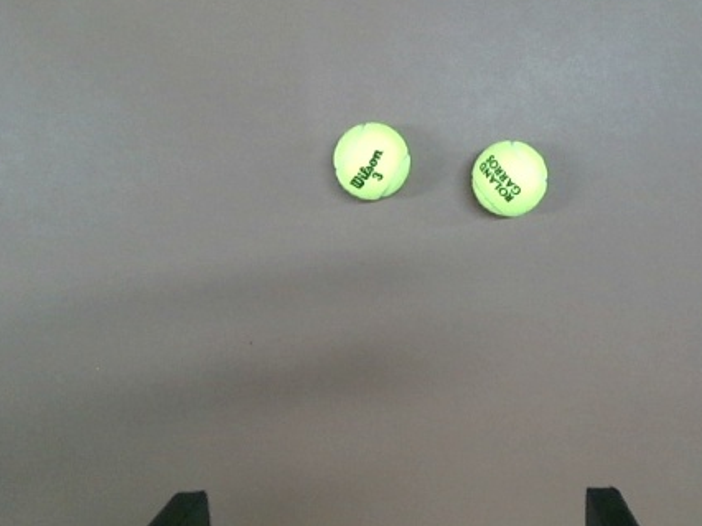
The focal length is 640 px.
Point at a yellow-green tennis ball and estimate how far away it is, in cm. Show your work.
Position in the image: (373, 159)
Opposite edges: (344, 188), (399, 133)
Apparent span = √((399 - 344)² + (188 - 133)²) = 78 px
Physical span ≈ 6.8 cm
Depth = focal length × physical span / apparent span = 640 × 6.8 / 78 = 55.8 cm
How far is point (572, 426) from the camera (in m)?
0.658
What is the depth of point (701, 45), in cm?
59.5
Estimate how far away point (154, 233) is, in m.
0.623
